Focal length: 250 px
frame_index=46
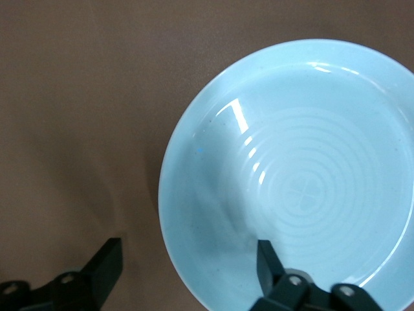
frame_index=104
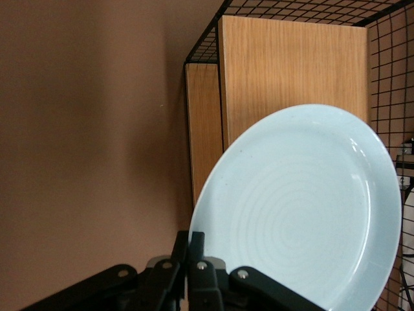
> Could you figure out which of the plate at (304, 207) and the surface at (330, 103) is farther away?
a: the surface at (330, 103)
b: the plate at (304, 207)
a
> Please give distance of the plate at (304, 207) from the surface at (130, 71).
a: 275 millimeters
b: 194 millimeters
a
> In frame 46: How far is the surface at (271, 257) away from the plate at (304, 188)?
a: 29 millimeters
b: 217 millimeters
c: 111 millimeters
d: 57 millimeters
d
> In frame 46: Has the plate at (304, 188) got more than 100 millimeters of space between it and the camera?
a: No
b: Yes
b
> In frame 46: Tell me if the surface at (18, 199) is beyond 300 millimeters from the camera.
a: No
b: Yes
a
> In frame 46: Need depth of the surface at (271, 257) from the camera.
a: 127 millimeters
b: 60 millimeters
a
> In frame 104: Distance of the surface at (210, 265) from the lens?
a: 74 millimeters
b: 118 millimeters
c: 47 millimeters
b
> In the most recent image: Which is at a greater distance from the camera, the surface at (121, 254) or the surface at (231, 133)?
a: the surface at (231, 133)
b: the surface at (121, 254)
b
